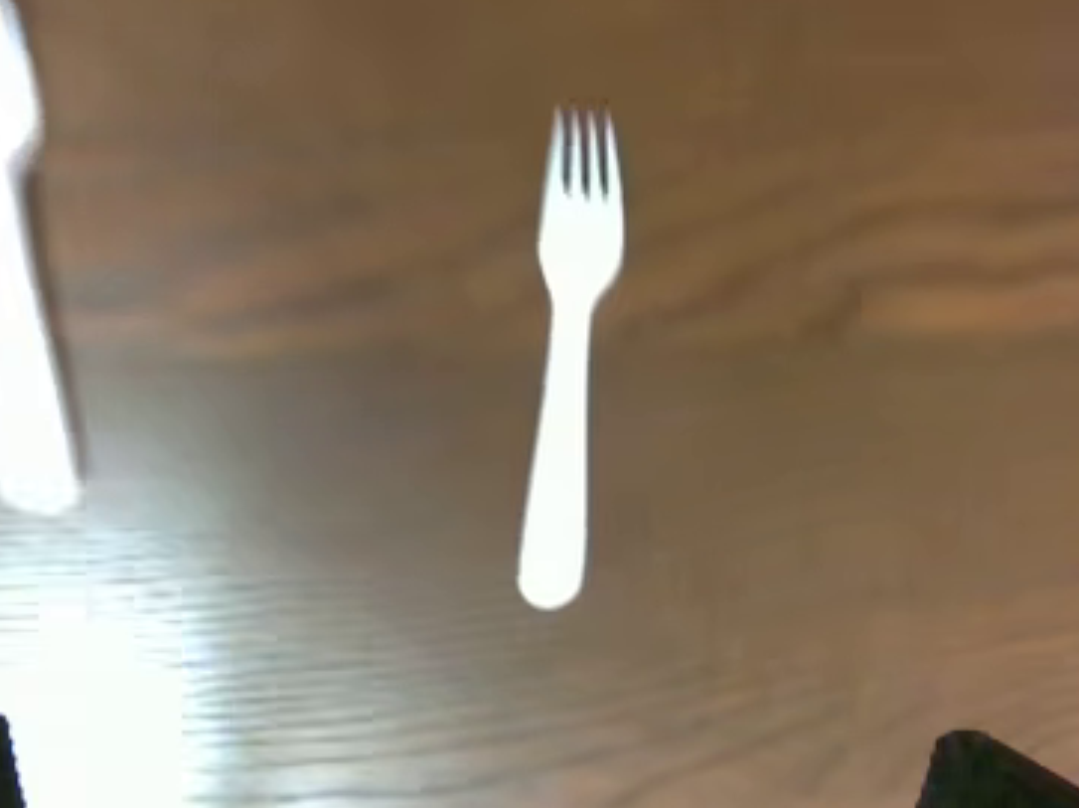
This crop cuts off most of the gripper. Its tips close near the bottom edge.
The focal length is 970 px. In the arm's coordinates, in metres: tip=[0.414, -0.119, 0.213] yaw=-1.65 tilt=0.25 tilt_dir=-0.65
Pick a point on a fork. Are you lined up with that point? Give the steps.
Fork: at (582, 204)
Where the gripper would land: (367, 399)
Error right in the image: about 0.066 m
Error up in the image: about 0.062 m
Image right, in the arm's axes = (cos(yaw), sin(yaw)) = (cos(-1.65), sin(-1.65)) = (-0.079, -0.997)
Image up, in the arm's axes = (-sin(yaw), cos(yaw)) = (0.997, -0.079)
Move = error right * image right + error up * image up = 0.066 * (-0.079, -0.997) + 0.062 * (0.997, -0.079) = (0.057, -0.071) m
Target = tip + move = (0.414, -0.119) + (0.057, -0.071) = (0.471, -0.190) m
Distance to move = sqrt(0.057^2 + (-0.071)^2) = 0.091 m
Lined up (within 0.02 m)? 0.091 >= 0.02, so no
